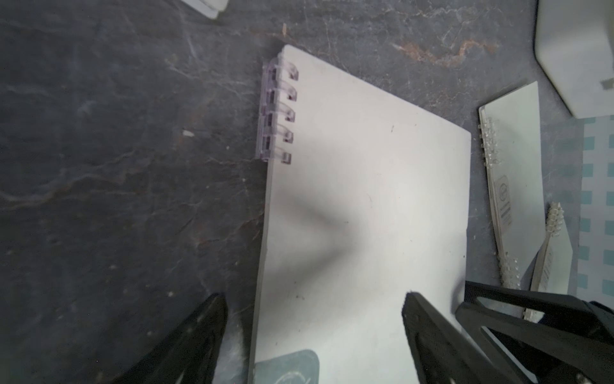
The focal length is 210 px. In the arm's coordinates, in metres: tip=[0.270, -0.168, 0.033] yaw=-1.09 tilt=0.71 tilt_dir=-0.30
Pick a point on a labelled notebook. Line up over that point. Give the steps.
Labelled notebook: pixel (510, 115)
Where the gripper would land: (293, 292)
Error right in the image ≈ 0.271 m
Error up in the image ≈ 0.127 m
Image right, in the arm's axes = (cos(yaw), sin(yaw)) = (cos(-1.09), sin(-1.09)) = (0.462, -0.887)
Image up, in the arm's axes = (-sin(yaw), cos(yaw)) = (0.887, 0.462)
Move = error right · image right + error up · image up = 0.271 · (0.462, -0.887) + 0.127 · (0.887, 0.462) = (0.238, -0.182) m
Target = tip + move = (0.270, -0.168) + (0.238, -0.182) = (0.508, -0.350) m
Distance to move = √(0.238² + (-0.182)²) = 0.300 m
Lined up before the move (within 0.02 m)? 0.300 ≥ 0.02, so no
